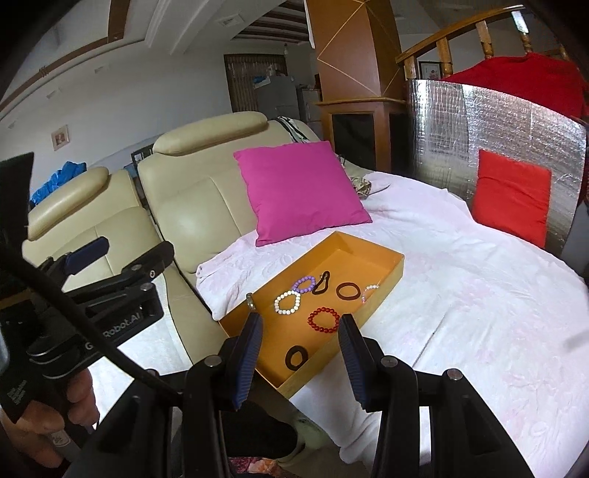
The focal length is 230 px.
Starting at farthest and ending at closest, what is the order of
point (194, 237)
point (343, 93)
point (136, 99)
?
1. point (136, 99)
2. point (343, 93)
3. point (194, 237)

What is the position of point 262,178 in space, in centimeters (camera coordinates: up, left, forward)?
(26.5, 11.6, 70.9)

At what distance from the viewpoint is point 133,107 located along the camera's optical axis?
2.539m

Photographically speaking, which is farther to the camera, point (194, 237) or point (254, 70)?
point (254, 70)

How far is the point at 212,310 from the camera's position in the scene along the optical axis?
57.6cm

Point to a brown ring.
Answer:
(348, 291)

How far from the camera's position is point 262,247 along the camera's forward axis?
2.356 feet

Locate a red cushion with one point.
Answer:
[512, 196]

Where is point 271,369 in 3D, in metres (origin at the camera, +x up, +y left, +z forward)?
(-0.204, 0.048, 0.378)

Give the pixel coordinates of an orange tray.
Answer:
(387, 274)

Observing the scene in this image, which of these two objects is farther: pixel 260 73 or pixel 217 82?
pixel 260 73

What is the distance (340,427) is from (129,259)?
2.724 ft

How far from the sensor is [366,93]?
2.826 feet

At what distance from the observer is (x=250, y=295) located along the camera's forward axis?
18.35 inches

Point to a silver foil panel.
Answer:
(479,121)

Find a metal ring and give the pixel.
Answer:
[250,300]

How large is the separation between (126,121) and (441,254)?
15.325 feet

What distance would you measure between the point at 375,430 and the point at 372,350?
11.20 inches

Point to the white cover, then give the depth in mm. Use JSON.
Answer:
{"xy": [479, 331], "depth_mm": 325}

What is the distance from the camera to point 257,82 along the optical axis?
3.758m

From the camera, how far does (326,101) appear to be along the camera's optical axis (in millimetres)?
1042

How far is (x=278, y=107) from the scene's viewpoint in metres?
3.922

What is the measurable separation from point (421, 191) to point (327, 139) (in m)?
0.695
